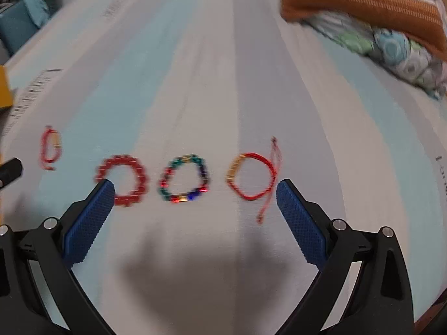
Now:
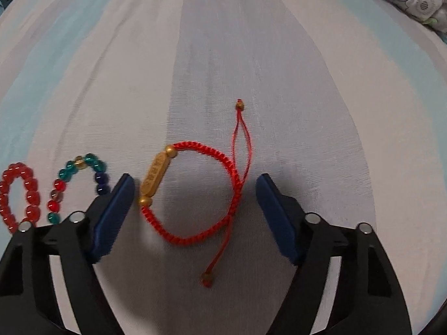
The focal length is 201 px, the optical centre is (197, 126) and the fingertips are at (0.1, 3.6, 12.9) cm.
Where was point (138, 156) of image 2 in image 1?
[223, 158]
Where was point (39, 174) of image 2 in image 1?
[147, 163]
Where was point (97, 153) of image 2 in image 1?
[197, 154]
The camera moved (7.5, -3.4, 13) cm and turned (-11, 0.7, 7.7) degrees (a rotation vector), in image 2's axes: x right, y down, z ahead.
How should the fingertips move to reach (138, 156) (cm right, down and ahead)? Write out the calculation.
In image 1: (223, 158)
Lens distortion: small
With the camera's turn undone = (223, 158) rotated by (11, -0.7, -7.7) degrees = (222, 116)
Disparity in x = 222 - 138 = 84 px
Pixels from centre = 222 - 197 = 25 px
Depth = (focal length * move right - pixels from centre * move ahead) / disparity = (201 * 7.5 - 25 * 13) / 84 = (1507.5 - 325) / 84 = 1182.5 / 84 = 14.1 cm
Right of the camera ~ -4.3 cm
Down from the camera ~ 2.2 cm
From the fingertips = (right, down, depth) - fingertips = (-4.3, 2.2, 14.1) - (0.1, 3.6, 12.9) = (-4.4, -1.4, 1.2) cm
Would the fingertips close on that exact spot? maybe
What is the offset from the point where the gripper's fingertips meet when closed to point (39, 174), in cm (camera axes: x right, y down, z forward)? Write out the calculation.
In image 1: (147, 163)
Lens distortion: too large to triangulate
Estimated depth ~ 13.6 cm
Right of the camera ~ -14.4 cm
Down from the camera ~ 4.4 cm
From the fingertips = (right, down, depth) - fingertips = (-14.4, 4.4, 13.6) - (0.1, 3.6, 12.9) = (-14.5, 0.8, 0.7) cm
Would the fingertips close on that exact spot? no
